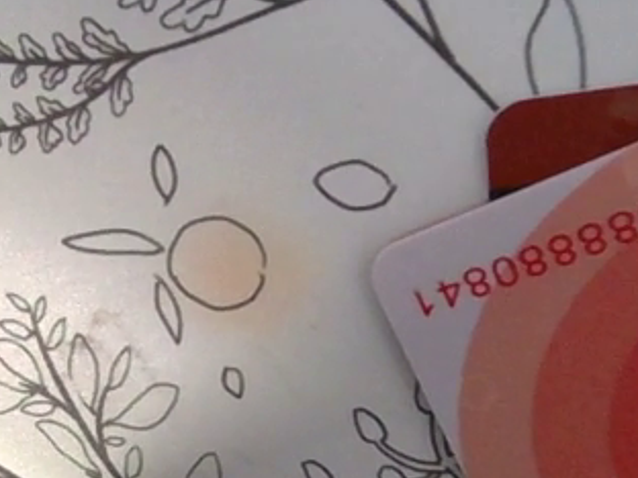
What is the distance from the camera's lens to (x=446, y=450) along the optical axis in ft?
0.273

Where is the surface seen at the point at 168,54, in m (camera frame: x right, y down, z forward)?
(-0.013, -0.015, 0.074)

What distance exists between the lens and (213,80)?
0.074 m

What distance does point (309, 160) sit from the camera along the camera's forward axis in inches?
2.98

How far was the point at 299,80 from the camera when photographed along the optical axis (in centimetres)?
7.4

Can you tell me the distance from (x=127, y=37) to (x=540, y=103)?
0.108ft

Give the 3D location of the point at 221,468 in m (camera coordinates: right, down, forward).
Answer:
(-0.010, 0.023, 0.086)

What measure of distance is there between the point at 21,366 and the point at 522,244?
0.157ft

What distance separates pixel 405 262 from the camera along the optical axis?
77mm

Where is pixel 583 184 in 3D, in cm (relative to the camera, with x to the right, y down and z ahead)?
(2.0, -0.4, 7.4)

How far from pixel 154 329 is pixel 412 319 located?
0.92 inches

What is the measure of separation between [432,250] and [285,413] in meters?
0.021

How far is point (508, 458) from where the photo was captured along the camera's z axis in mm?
81

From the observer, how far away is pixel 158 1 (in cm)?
7.2

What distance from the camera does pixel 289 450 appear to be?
8.4cm

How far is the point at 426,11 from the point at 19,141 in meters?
0.036

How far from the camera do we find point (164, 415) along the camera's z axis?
0.084 meters
